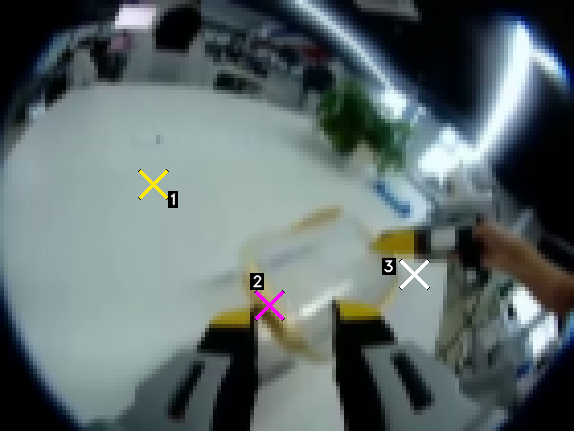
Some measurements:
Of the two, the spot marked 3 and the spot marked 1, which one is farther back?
spot marked 3

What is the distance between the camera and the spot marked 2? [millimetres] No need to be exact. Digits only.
104

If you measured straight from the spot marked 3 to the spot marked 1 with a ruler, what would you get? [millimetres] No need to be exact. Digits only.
526

